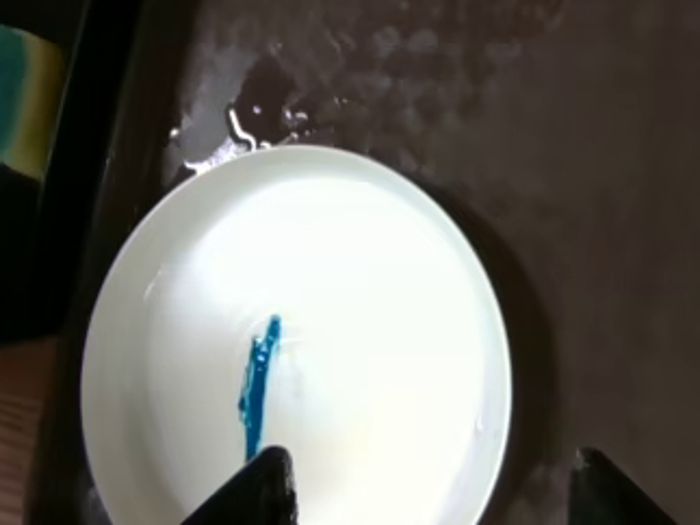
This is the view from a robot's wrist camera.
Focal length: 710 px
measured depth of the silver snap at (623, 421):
Not in this picture
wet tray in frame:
True
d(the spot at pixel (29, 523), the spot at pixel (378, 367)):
179 millimetres
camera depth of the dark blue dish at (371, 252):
Not in this picture
